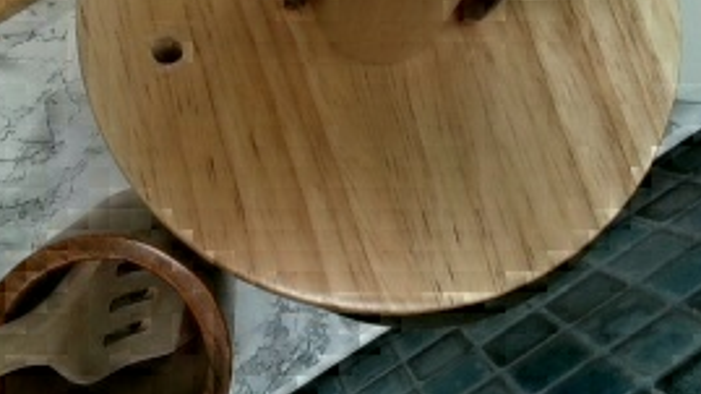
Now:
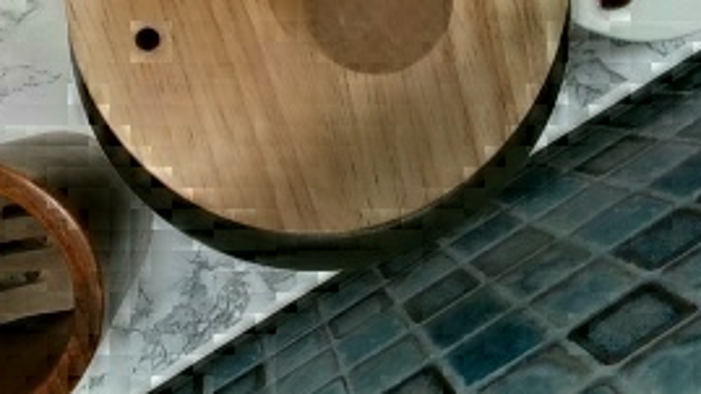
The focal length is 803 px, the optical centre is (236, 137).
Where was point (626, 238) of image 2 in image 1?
[699, 288]
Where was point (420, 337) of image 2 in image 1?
[507, 382]
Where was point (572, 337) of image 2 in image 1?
[659, 387]
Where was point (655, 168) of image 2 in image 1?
out of view
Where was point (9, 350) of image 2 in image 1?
out of view
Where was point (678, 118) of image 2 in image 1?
out of view
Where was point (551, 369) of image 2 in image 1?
out of view
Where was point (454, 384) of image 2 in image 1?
out of view
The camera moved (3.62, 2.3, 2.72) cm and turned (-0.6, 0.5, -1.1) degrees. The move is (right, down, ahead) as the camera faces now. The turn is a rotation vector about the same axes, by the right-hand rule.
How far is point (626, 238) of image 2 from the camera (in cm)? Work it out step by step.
Match in image 1: (699, 288)
Lens distortion: small
With the camera's turn undone = (699, 288) rotated by (0.6, -0.5, 1.1) degrees = (686, 287)
Parallax in x = 686 - 626 = 60 px
Pixels from centre = 686 - 236 = 450 px
Depth = (focal length * move right - pixels from centre * move ahead) / parallax = (803 * 3.62 - 450 * 2.72) / 60 = (2906.86 - 1224) / 60 = 1682.86 / 60 = 28.0 cm
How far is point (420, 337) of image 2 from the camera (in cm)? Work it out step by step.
Match in image 1: (507, 382)
Lens distortion: small
With the camera's turn undone = (507, 382) rotated by (0.6, -0.5, 1.1) degrees = (494, 377)
Parallax in x = 494 - 420 = 74 px
Pixels from centre = 494 - 236 = 258 px
Depth = (focal length * move right - pixels from centre * move ahead) / parallax = (803 * 3.62 - 258 * 2.72) / 74 = (2906.86 - 701.76) / 74 = 2205.1 / 74 = 29.8 cm
